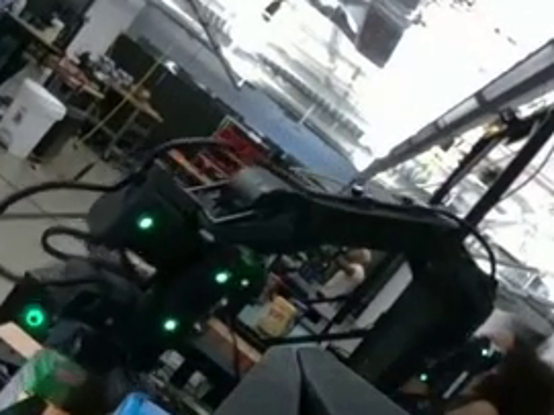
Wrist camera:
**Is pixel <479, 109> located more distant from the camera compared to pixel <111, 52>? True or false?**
false

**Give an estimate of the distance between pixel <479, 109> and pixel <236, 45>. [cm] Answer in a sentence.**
I get 220 cm.

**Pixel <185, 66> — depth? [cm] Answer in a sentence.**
It's about 532 cm away.

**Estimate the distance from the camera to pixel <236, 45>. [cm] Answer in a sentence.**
It's about 523 cm away.

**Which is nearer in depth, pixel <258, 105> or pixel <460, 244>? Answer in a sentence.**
The nearer one is pixel <460, 244>.

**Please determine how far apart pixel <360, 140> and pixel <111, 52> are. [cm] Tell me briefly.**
Somewhere around 211 cm.

